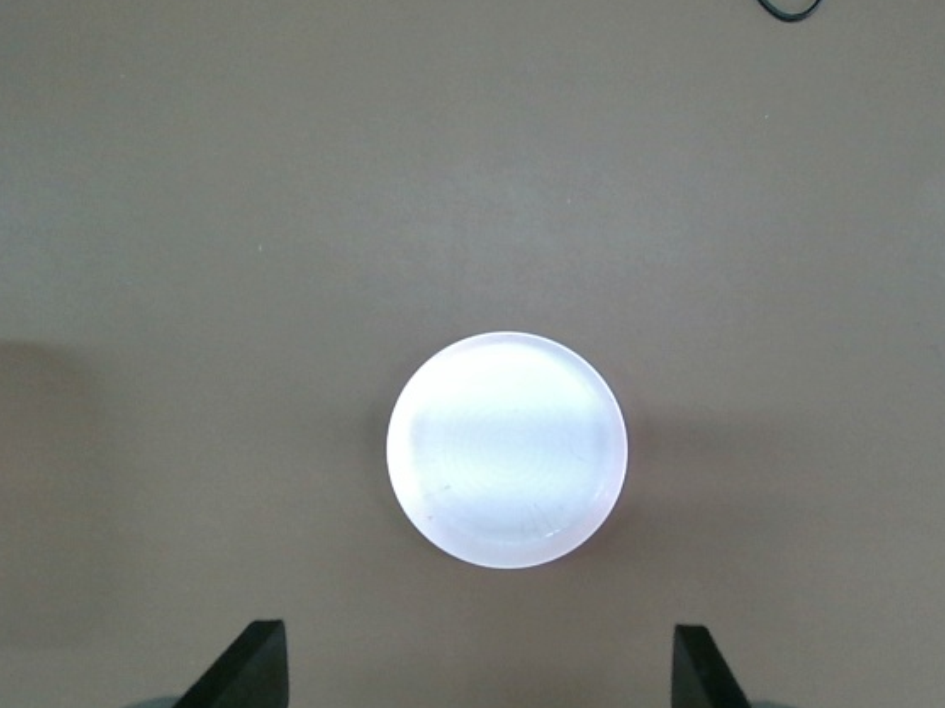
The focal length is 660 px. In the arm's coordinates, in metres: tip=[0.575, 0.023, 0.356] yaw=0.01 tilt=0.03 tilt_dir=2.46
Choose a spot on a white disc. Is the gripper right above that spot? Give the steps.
White disc: at (504, 437)
Spot straight below the gripper: (522, 434)
Gap right in the image ≈ -0.014 m
Gap up in the image ≈ -0.002 m
Image right, in the arm's axes = (cos(yaw), sin(yaw)) = (cos(0.01), sin(0.01)) = (1.000, 0.010)
Image up, in the arm's axes = (-sin(yaw), cos(yaw)) = (-0.010, 1.000)
Move = gap right × image right + gap up × image up = -0.014 × (1.000, 0.010) + (-0.002) × (-0.010, 1.000) = (-0.014, -0.002) m
New position = tip + move = (0.575, 0.023) + (-0.014, -0.002) = (0.561, 0.021) m
Distance to move = √((-0.014)² + (-0.002)²) = 0.014 m
Lined up (within 0.02 m)? 0.014 < 0.02, so yes
